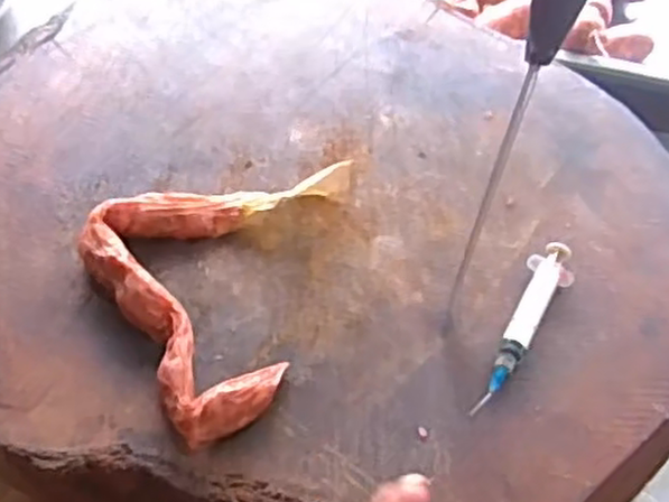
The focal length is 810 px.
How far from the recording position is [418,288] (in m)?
0.446

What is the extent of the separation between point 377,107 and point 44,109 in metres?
0.204

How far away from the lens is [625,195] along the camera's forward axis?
49.5 cm

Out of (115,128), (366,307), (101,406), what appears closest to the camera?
(101,406)

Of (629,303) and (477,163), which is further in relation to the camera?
(477,163)

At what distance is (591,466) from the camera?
1.313ft

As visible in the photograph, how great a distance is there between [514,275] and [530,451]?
0.101 m

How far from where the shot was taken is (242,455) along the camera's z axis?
0.388 m

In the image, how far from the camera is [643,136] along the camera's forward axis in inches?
20.43

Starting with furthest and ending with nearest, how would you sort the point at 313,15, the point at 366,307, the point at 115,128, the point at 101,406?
1. the point at 313,15
2. the point at 115,128
3. the point at 366,307
4. the point at 101,406

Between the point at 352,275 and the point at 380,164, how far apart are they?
7.9cm

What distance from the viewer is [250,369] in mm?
411

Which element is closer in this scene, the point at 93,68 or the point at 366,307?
the point at 366,307

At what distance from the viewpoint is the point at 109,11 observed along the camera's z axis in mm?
529

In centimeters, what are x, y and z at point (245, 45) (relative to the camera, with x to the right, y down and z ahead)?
(-5.7, -13.3, 52.7)

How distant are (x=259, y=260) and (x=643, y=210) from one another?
0.232m

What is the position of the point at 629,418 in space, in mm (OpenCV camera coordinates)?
(149, 85, 414)

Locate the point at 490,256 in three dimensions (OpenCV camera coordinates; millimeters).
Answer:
(88, 3, 463)

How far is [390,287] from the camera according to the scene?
0.444 metres

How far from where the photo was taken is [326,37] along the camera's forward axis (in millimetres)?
538

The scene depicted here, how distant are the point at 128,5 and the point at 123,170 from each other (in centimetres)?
13.5

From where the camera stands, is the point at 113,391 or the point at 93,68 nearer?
the point at 113,391

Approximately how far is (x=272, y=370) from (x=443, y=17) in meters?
0.297
